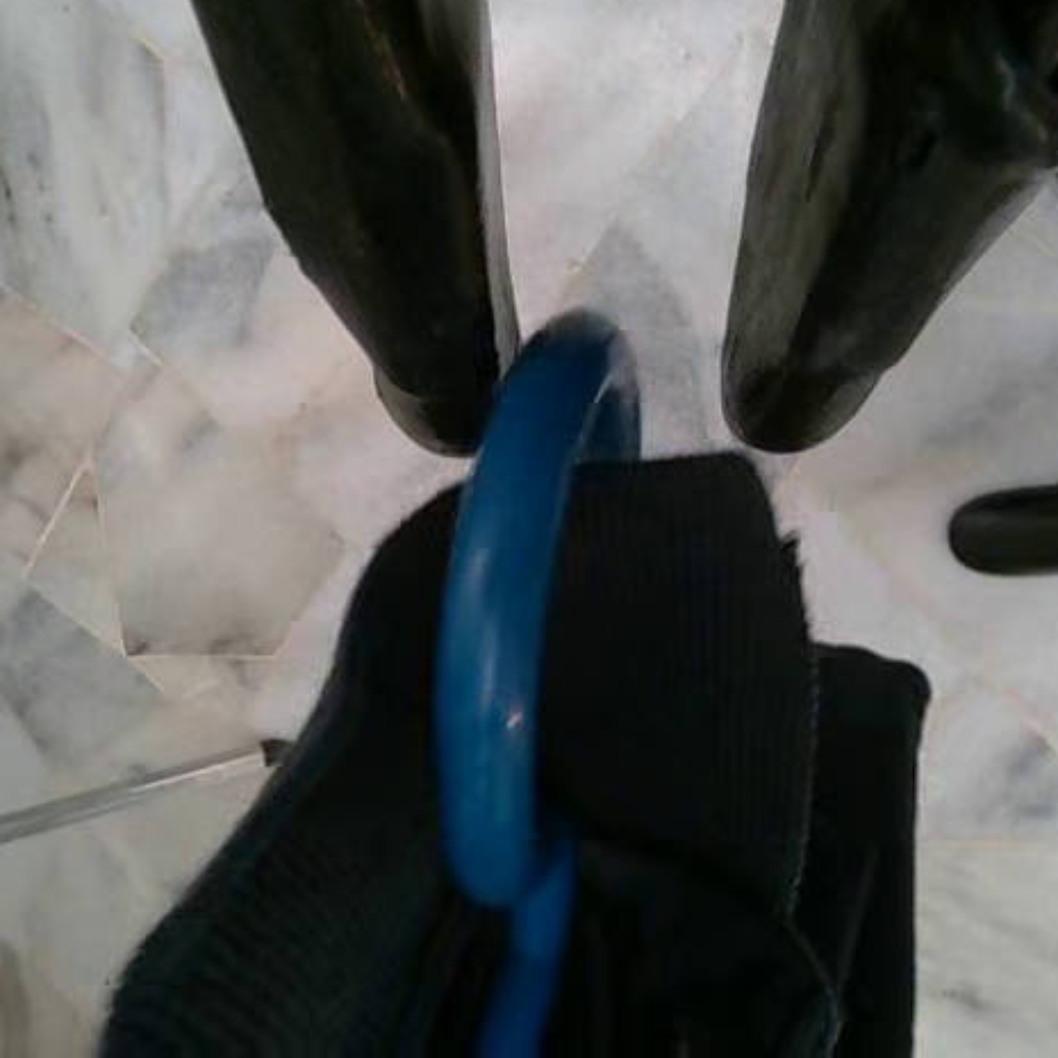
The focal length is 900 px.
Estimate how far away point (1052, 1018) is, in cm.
71.7
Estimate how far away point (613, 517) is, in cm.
8.0
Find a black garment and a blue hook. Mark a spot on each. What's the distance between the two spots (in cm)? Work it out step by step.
Black garment: pixel (731, 761), depth ≈ 7.5 cm
Blue hook: pixel (563, 410), depth ≈ 7.0 cm
Gap across the image ≈ 3.2 cm
Depth gap = 7.5 - 7.0 = 0.5 cm
Distance = √(gap across the image² + depth gap²) = √(3.2² + 0.5²) = 3.2 cm
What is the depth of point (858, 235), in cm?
6.5
